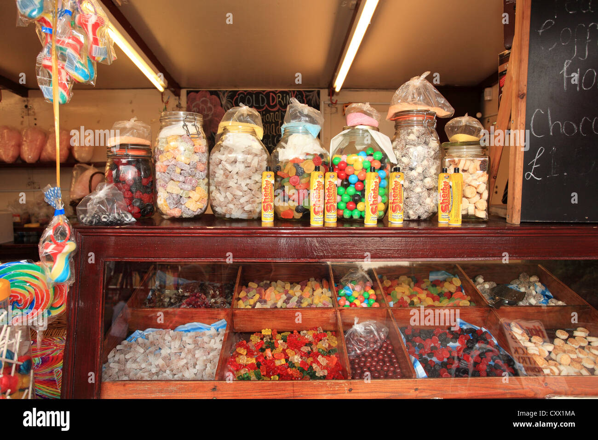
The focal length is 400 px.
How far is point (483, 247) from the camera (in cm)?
94.3
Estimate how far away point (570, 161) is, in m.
1.00
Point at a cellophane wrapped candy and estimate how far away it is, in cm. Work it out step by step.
Pixel: (58, 241)
Edges: (53, 187), (60, 283)
Size in pixels = √((60 - 53)² + (283 - 187)²) = 96 px
True size ≈ 21.7 cm
Distance from the camera = focal length × true size / size in pixels = 400 × 21.7 / 96 = 90.4 cm
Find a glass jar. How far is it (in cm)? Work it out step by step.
Pixel: (418, 161)
Edges: (413, 110), (422, 219)
Size in pixels = √((422 - 413)² + (219 - 110)²) = 109 px
True size ≈ 28.9 cm
Distance from the camera = focal length × true size / size in pixels = 400 × 28.9 / 109 = 106.1 cm
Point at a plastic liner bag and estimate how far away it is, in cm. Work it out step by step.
Pixel: (456, 348)
Edges: (404, 343), (523, 367)
Size in pixels = √((523 - 404)² + (367 - 343)²) = 121 px
True size ≈ 30.7 cm
Distance from the camera = focal length × true size / size in pixels = 400 × 30.7 / 121 = 101.5 cm
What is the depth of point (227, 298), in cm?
115.5
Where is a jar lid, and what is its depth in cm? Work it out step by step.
Pixel: (412, 115)
Edges: (390, 118), (435, 113)
Size in pixels = √((435 - 390)² + (118 - 113)²) = 45 px
True size ≈ 12.2 cm
Distance from the camera = focal length × true size / size in pixels = 400 × 12.2 / 45 = 108.4 cm
